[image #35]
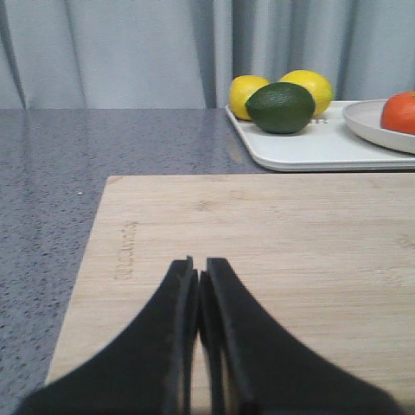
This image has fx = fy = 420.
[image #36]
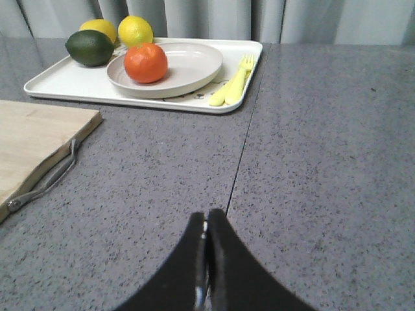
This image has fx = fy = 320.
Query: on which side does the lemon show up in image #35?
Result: right
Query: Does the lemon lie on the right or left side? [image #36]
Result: left
